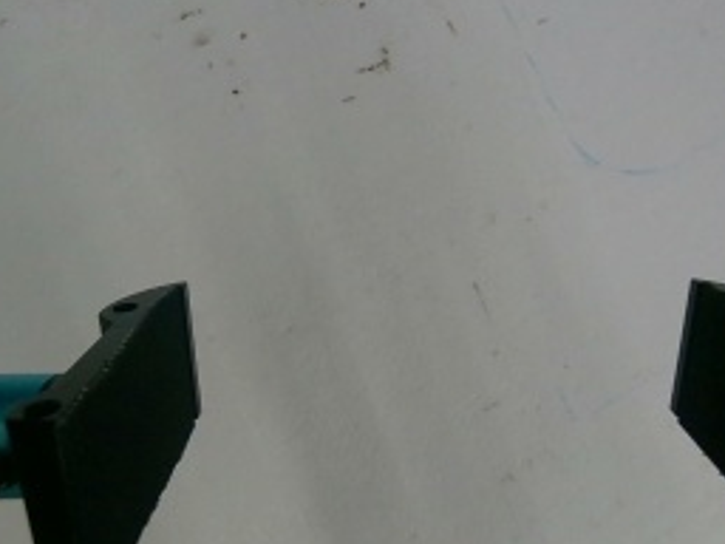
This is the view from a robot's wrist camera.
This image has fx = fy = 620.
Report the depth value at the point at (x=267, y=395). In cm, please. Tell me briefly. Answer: The point at (x=267, y=395) lies at roughly 21.5 centimetres from the camera.
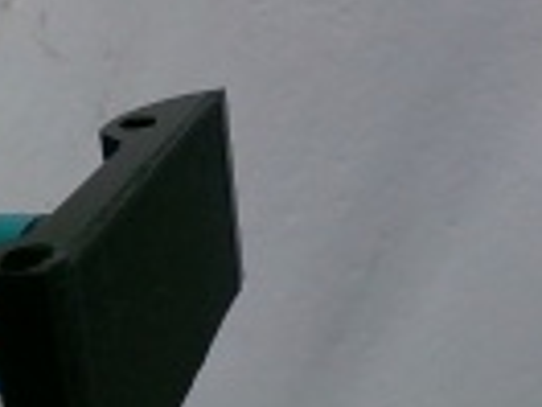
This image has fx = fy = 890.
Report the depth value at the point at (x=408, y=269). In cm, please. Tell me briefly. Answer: The point at (x=408, y=269) lies at roughly 23.2 centimetres from the camera.
